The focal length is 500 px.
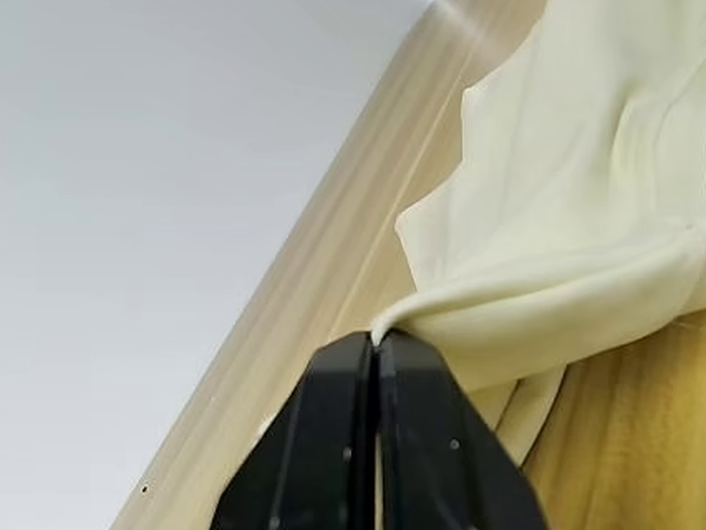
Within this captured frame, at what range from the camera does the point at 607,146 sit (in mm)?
173

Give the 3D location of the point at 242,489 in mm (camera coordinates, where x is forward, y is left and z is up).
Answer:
(61, 13, -28)

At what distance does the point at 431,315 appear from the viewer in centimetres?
9.8

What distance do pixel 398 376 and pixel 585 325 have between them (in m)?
0.06

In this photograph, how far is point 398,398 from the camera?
6.8cm

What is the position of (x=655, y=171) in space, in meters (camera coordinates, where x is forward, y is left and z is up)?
(0.157, -0.095, 0.029)

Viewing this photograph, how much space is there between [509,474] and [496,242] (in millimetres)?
116

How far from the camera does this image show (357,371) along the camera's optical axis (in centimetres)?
7.6

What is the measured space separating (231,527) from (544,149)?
0.558 ft

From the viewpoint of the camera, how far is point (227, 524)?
0.06m

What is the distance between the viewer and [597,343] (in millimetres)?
117

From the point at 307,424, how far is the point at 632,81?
0.600 ft

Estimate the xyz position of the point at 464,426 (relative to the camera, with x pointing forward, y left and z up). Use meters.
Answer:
(0.065, -0.015, -0.021)

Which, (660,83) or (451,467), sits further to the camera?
(660,83)

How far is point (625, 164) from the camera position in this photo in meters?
0.17

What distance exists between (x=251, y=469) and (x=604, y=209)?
0.447 feet

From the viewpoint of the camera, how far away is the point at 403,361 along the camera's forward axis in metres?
0.08

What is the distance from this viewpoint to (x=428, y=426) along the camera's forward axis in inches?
2.50
